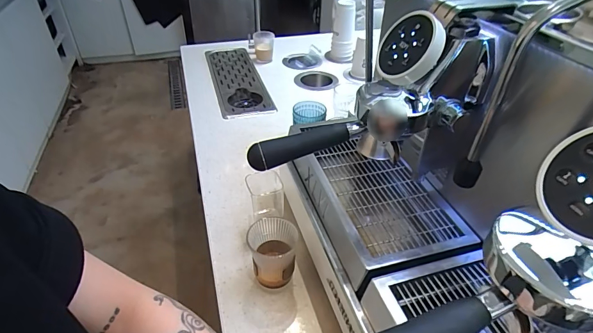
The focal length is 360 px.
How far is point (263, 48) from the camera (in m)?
1.337
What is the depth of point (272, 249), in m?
0.569
